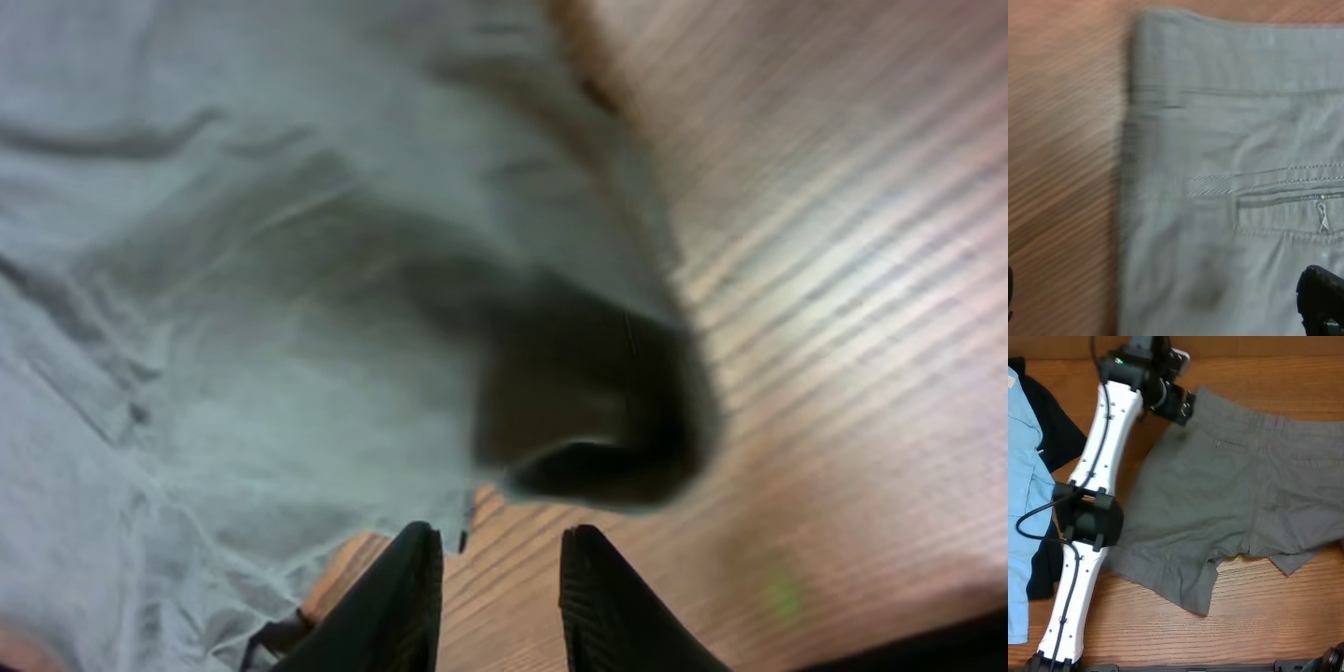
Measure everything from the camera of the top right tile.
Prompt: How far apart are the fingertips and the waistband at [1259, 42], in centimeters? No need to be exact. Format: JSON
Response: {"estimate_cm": 16}

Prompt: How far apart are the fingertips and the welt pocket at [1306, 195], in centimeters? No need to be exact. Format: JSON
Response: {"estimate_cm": 13}

